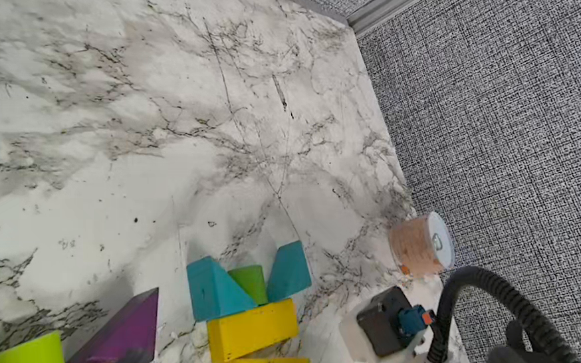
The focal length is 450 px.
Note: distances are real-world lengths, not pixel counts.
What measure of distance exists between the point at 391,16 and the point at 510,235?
39.6cm

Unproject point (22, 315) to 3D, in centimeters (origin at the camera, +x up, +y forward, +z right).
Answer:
(-6.6, 26.4, -14.7)

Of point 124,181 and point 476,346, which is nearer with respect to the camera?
point 124,181

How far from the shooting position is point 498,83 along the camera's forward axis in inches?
26.97

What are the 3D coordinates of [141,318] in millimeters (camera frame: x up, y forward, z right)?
(-76, 289, -89)

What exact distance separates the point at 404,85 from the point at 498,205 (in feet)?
0.785

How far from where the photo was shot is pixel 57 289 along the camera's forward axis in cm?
28.2

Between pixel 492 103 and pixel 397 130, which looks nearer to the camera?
pixel 492 103

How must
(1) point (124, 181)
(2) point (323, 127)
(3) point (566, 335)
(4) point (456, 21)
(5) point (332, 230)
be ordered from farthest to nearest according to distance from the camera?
(4) point (456, 21), (3) point (566, 335), (2) point (323, 127), (5) point (332, 230), (1) point (124, 181)

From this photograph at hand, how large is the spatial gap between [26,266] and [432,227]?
1.553 ft

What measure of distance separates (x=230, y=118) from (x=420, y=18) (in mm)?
466

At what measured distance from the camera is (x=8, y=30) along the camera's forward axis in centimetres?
29.3

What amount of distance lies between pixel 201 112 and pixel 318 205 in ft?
0.597

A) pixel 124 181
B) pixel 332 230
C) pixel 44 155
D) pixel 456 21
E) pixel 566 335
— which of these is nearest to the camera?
pixel 44 155

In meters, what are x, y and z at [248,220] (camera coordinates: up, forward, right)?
(-0.031, 0.427, -0.037)

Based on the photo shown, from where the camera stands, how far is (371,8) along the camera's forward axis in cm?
77.6

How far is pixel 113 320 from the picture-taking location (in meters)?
0.297

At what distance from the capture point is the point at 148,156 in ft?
1.170

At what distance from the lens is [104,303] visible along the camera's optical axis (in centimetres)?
30.2

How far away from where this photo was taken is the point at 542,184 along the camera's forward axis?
0.664 metres

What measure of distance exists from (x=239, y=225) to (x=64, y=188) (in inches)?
6.24

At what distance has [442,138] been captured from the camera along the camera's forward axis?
73.9 cm

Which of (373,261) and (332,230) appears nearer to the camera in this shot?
(332,230)
